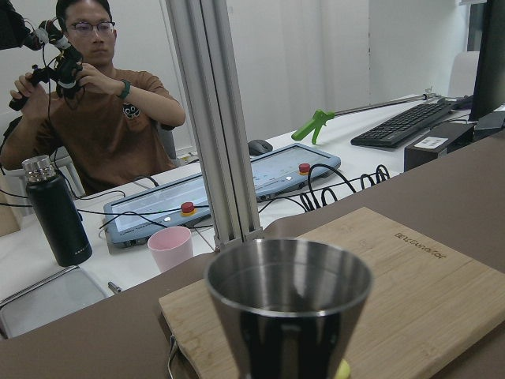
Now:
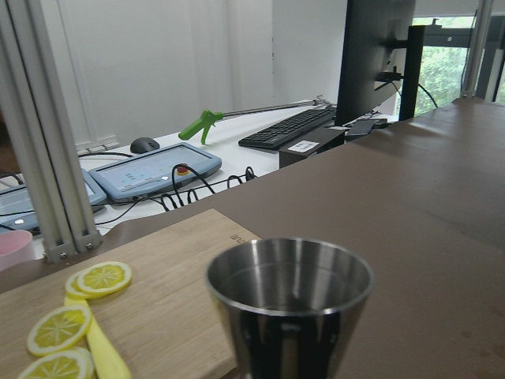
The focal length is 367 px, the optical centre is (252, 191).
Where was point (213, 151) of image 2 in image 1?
[329, 151]
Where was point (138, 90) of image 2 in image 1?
hidden
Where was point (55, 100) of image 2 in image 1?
[238, 107]
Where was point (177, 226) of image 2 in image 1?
[333, 224]
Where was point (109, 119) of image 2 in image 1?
hidden
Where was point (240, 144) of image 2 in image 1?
[352, 142]
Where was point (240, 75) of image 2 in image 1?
[333, 73]
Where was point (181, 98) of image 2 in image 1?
[272, 100]
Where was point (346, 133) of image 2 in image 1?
[474, 127]
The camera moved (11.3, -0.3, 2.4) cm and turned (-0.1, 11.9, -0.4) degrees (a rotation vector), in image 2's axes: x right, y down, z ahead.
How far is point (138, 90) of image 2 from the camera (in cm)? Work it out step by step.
Same point in image 1: hidden, so can't triangulate
Depth by eye ≈ 248.7 cm
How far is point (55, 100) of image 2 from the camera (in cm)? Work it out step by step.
Same point in image 1: (238, 107)
Lens distortion: small
Corrected for the turn = (238, 107) rotated by (0.1, -11.9, 0.4) degrees = (161, 103)
Parallax in x = 161 − 55 = 106 px
Pixels from centre = 161 − 252 = -91 px
Depth = (focal length × move right − pixels from centre × move ahead) ÷ parallax = (367 × 11.3 − (-91) × 2.4) ÷ 106 = (4147.1 − (-218.4)) ÷ 106 = 4365.5 ÷ 106 = 41.2 cm
